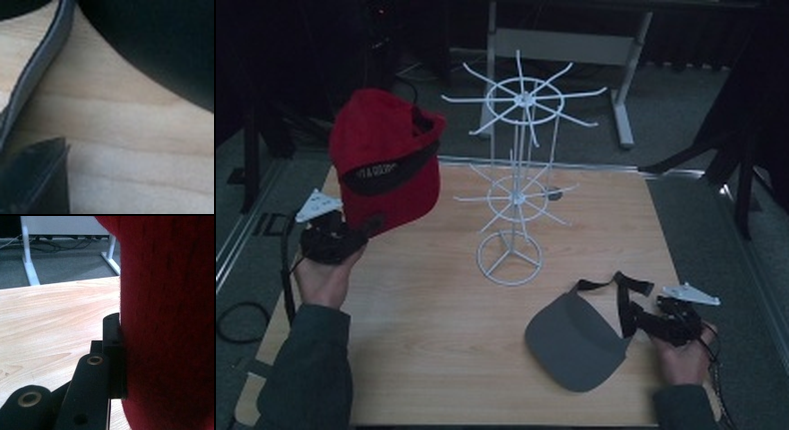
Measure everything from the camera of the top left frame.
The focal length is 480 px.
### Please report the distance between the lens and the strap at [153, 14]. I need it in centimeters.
About 12.4 cm from the camera.

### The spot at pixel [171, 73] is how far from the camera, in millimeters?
The spot at pixel [171, 73] sits about 128 mm away.

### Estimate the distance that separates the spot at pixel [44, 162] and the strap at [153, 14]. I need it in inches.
Roughly 2.2 in.

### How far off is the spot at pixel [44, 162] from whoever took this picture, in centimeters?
Depth: 8.5 cm.

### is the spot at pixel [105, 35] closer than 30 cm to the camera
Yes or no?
Yes

